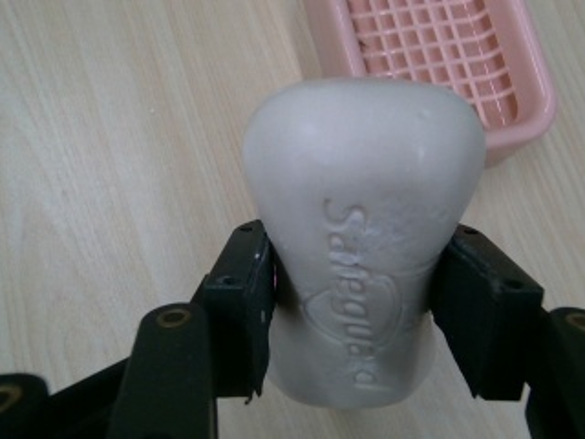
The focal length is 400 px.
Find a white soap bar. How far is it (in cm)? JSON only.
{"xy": [364, 147], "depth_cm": 6.7}
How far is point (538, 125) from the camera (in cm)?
15.8
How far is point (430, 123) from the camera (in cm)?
6.9
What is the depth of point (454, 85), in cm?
17.6
